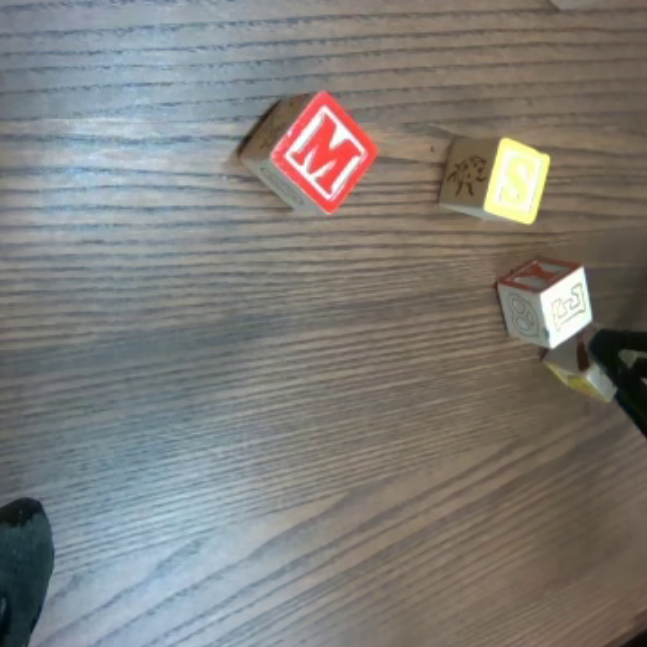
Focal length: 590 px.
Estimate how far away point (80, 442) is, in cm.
21.0
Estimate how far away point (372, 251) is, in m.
0.250
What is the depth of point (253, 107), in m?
0.211
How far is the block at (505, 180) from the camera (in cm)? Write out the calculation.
Actual size ≈ 4.2 cm
Endpoints: (447, 166), (543, 190)
Size in pixels = sqrt((543 - 447)^2 + (190 - 166)^2) = 99 px
Distance = focal length * actual size / size in pixels = 590 * 4.2 / 99 = 25.0 cm
